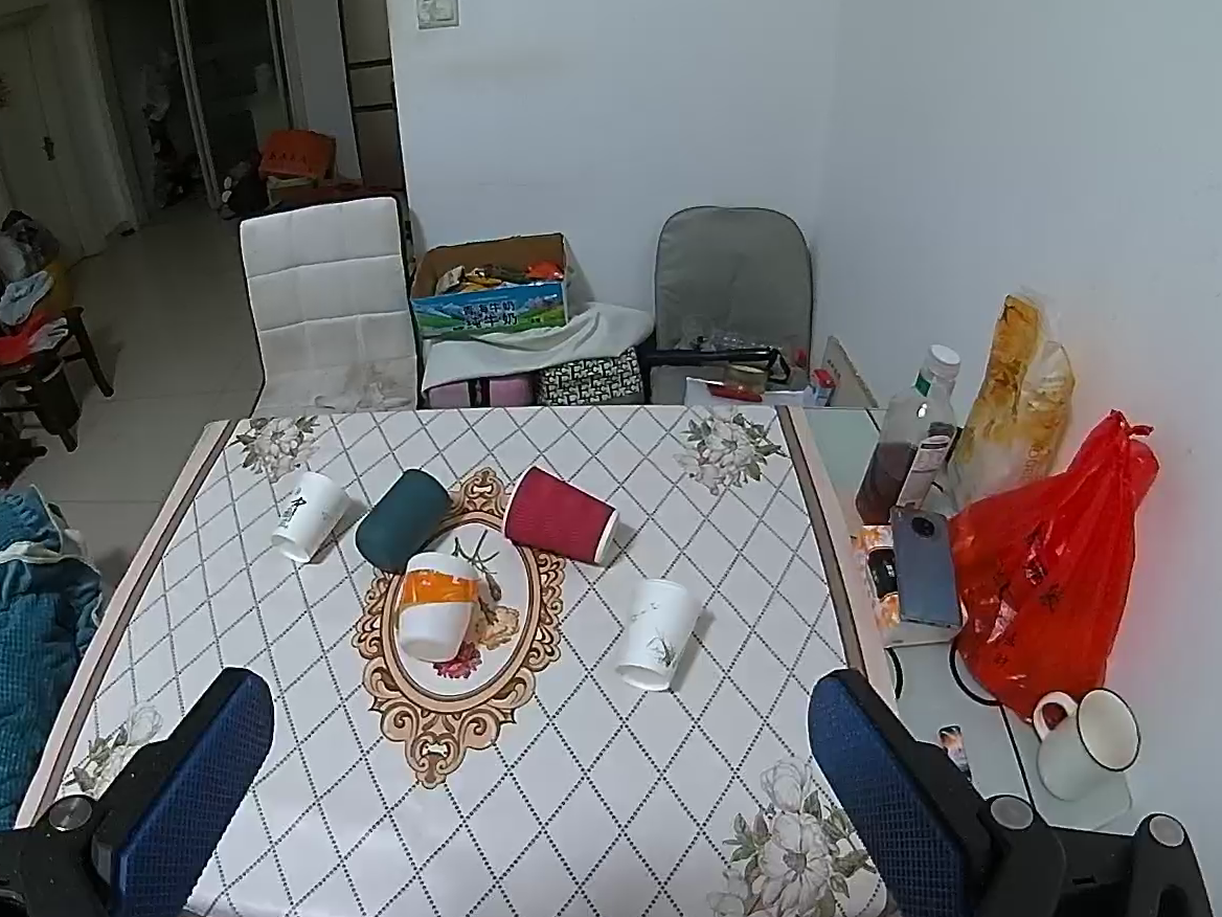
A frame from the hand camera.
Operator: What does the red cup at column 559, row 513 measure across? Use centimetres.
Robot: 7.3 cm, roughly.
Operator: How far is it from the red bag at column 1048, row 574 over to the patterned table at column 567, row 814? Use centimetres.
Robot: It's about 50.6 cm.
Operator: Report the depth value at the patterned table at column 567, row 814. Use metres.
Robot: About 0.502 m.
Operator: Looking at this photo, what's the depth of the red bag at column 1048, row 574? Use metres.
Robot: It's 0.472 m away.
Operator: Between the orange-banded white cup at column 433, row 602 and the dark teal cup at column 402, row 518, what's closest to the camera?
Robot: the orange-banded white cup
